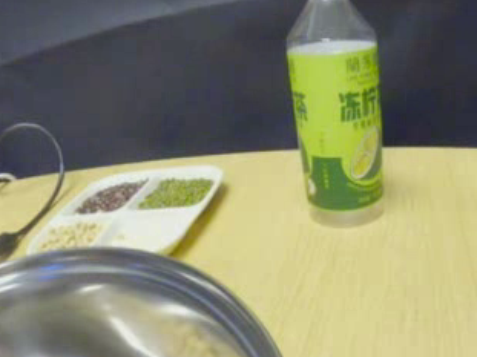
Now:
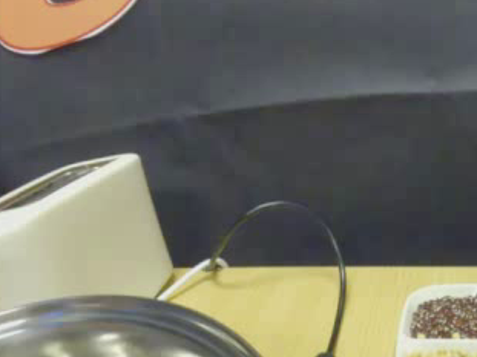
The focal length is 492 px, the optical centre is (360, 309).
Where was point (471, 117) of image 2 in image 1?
[201, 31]
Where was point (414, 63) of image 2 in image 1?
out of view
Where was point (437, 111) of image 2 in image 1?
[172, 31]
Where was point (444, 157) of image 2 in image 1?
[181, 69]
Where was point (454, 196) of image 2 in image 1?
[194, 103]
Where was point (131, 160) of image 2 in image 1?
out of view
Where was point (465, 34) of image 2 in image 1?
out of view
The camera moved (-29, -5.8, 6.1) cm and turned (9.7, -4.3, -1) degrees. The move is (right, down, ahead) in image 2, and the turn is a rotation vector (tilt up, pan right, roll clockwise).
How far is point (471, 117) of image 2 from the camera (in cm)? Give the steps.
Match in image 1: (201, 31)
Lens distortion: too large to triangulate
Depth ≈ 53.5 cm
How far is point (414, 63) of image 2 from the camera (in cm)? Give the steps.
Match in image 1: out of view, so can't triangulate
Depth ≈ 51.2 cm
